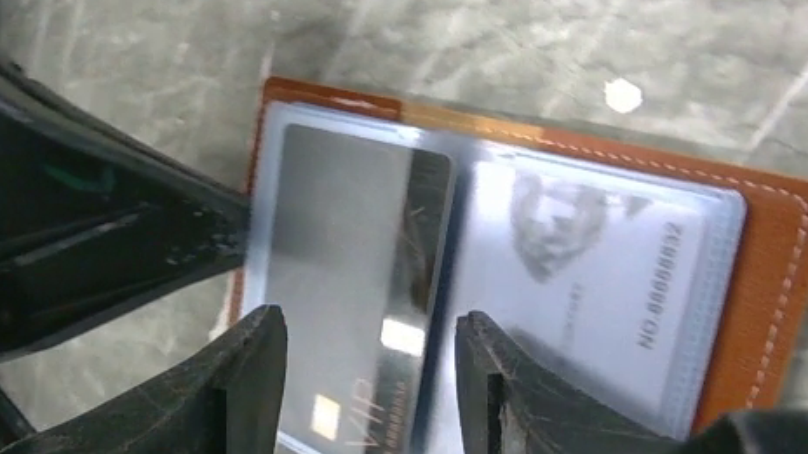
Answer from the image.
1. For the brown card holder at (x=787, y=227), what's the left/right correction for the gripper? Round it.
Right by 3 in.
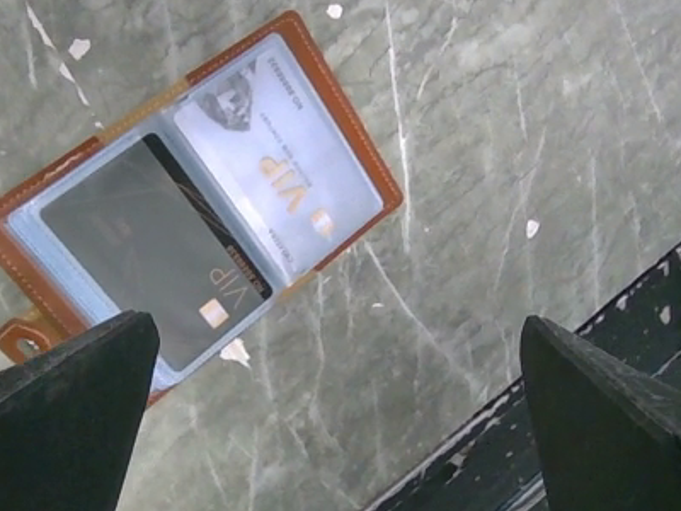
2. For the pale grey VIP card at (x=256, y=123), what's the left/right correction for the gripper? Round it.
Left by 2 in.
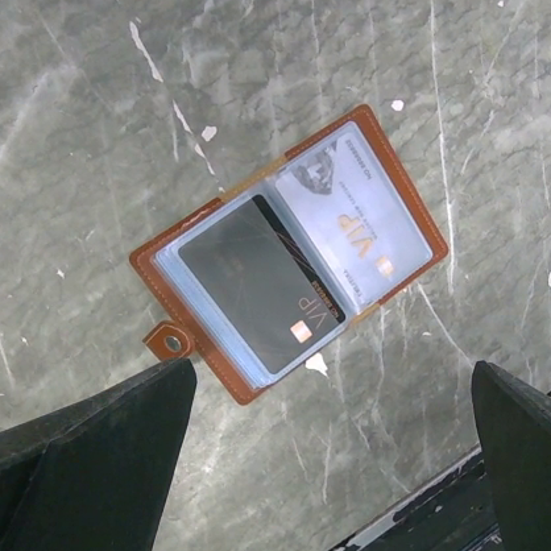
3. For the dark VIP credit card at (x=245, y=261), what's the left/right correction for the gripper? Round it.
Left by 2 in.
